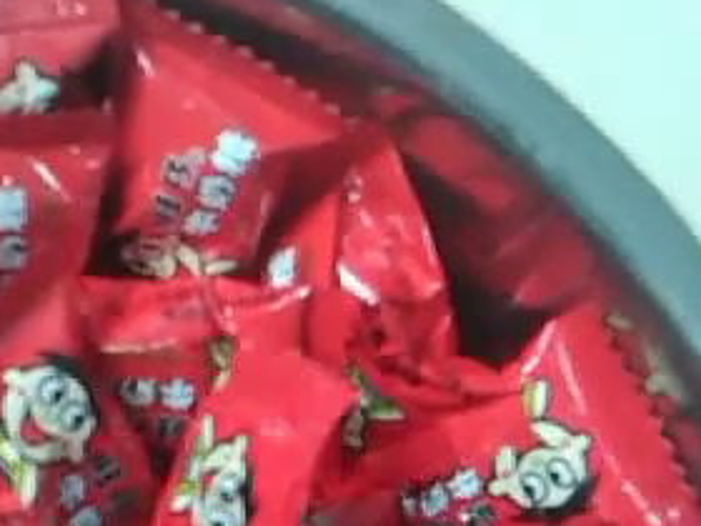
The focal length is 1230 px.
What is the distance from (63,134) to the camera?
137mm

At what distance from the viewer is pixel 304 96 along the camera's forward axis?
0.468 ft

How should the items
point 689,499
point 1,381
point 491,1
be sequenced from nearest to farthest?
1. point 1,381
2. point 689,499
3. point 491,1

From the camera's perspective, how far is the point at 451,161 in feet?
0.48

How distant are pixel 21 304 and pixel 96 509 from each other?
24 millimetres

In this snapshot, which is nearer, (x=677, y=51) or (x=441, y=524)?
(x=441, y=524)

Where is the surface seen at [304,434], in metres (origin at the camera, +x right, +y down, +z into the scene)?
(-0.004, 0.017, 0.118)

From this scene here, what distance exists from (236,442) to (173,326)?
0.091 ft

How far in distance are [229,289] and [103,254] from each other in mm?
16

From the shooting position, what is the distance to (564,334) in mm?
150

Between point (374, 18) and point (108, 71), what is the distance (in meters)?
0.03

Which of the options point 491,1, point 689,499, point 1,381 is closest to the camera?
point 1,381

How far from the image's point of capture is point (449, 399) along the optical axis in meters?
0.15

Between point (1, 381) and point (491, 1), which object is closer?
point (1, 381)

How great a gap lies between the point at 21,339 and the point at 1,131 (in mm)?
23

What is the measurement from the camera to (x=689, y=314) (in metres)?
0.14

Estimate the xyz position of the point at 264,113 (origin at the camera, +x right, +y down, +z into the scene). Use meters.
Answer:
(-0.010, -0.017, 0.142)

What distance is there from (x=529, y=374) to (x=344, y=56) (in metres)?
0.04

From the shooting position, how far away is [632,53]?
18.2 cm

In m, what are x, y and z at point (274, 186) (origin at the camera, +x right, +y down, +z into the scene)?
(-0.009, -0.009, 0.146)

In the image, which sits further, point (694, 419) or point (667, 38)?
point (667, 38)

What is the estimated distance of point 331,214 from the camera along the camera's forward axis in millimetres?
150

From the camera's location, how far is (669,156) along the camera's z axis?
182 mm
